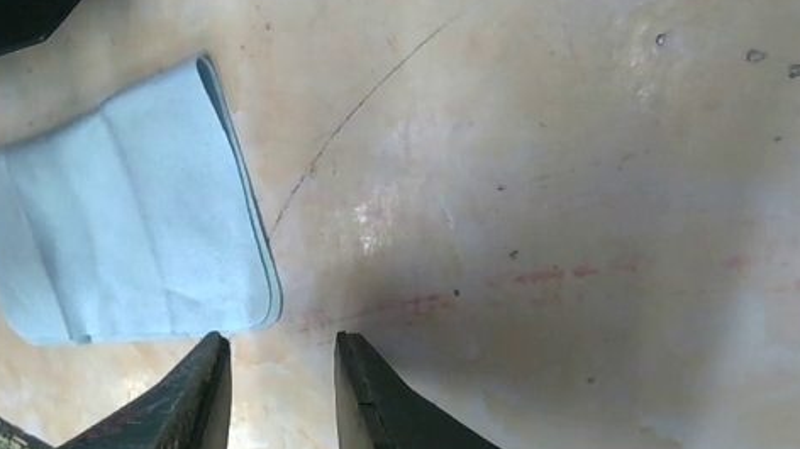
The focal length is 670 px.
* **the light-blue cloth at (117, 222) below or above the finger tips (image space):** above
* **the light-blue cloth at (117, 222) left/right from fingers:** left by 50 mm
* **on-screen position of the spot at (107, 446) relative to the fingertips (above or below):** below
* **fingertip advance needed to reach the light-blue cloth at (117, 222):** 50 mm
